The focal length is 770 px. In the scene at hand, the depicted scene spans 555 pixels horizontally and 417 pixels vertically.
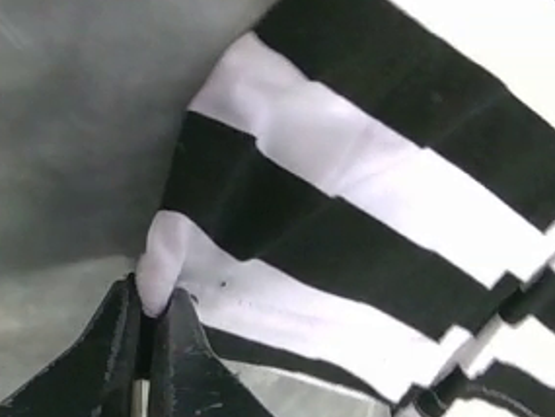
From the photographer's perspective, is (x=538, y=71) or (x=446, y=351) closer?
(x=538, y=71)

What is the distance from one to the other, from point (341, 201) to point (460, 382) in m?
0.094

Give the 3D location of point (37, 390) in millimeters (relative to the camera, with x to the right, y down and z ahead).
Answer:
(-29, 22, 89)

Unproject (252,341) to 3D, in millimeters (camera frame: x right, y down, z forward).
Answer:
(-6, 30, 174)

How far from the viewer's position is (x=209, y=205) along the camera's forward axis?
0.475 feet

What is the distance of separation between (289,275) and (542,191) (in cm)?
6.6

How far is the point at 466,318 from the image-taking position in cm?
20.8

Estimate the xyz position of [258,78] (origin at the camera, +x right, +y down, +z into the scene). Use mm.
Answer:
(-4, -23, 138)

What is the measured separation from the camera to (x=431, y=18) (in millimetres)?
142

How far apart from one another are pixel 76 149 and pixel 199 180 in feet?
0.077

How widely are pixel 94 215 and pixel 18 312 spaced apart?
30 millimetres

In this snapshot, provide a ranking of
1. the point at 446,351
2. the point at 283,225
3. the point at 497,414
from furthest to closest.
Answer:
the point at 497,414, the point at 446,351, the point at 283,225

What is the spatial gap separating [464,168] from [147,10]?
0.080m

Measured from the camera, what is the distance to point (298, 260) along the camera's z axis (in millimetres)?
164

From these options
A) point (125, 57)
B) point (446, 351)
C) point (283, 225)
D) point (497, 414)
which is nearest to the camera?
point (125, 57)

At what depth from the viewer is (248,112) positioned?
0.140m

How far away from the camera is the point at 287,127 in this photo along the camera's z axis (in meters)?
0.144

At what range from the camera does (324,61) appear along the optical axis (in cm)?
13.9

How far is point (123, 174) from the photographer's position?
0.147 metres

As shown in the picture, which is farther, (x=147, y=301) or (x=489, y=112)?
(x=489, y=112)

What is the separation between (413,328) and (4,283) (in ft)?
0.335

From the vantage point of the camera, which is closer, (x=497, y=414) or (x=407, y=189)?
(x=407, y=189)

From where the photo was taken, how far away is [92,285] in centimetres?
16.3
